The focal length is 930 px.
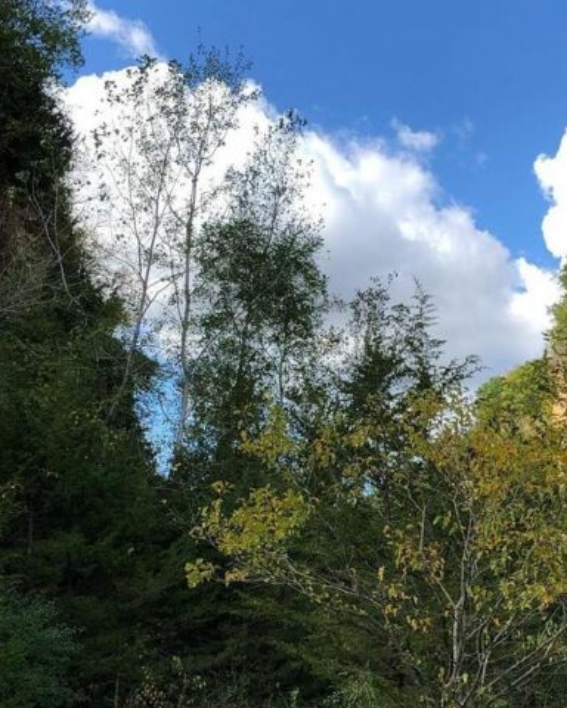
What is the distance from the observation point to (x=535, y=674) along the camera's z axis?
7.44 meters

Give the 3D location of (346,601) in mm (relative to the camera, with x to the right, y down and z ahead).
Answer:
(541, 2121, 7871)

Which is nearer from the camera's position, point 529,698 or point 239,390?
point 529,698

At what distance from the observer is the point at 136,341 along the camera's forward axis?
74.2ft

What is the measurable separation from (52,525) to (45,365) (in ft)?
11.5

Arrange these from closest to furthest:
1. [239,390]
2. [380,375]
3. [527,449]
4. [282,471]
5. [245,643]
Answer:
[527,449], [282,471], [380,375], [245,643], [239,390]

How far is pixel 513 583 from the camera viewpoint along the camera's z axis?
5841 mm

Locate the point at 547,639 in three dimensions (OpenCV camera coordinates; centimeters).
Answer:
(176, 191, 606)

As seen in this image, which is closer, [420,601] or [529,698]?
[420,601]

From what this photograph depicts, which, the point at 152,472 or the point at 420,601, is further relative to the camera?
the point at 152,472

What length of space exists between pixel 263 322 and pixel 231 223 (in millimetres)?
2645

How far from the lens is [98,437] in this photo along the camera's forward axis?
17448 millimetres

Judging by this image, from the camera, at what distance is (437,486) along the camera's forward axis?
6.80 metres

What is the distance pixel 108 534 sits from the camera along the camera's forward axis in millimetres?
16107

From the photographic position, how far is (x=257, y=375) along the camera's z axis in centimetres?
2332

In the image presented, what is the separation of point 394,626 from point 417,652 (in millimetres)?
310

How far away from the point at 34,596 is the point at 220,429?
7726mm

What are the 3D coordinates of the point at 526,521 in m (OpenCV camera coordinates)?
(1.61, 1.11, 6.06)

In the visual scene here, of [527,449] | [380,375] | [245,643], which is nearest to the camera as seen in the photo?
[527,449]

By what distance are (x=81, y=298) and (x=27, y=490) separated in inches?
376

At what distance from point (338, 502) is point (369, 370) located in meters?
7.98

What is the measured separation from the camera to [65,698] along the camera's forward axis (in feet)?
45.9

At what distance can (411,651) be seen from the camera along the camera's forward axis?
6.83 metres
